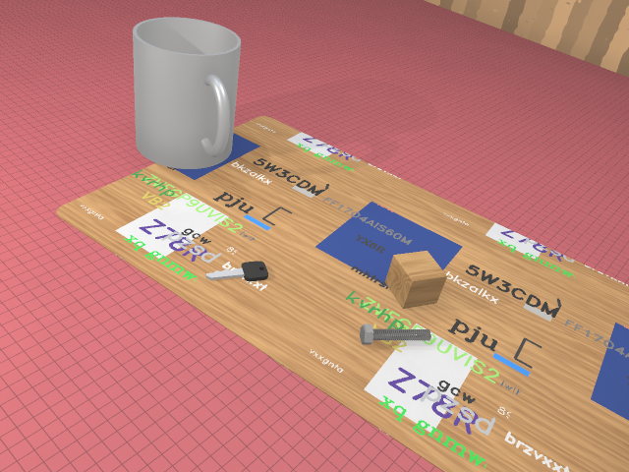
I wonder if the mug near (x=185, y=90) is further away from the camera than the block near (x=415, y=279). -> yes
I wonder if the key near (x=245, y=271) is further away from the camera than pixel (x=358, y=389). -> yes
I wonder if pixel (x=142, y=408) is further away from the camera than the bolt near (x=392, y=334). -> no
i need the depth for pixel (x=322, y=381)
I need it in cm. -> 35.7 centimetres
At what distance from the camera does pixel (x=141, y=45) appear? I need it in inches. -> 18.4 inches
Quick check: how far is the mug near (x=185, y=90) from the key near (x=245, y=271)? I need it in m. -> 0.168 metres
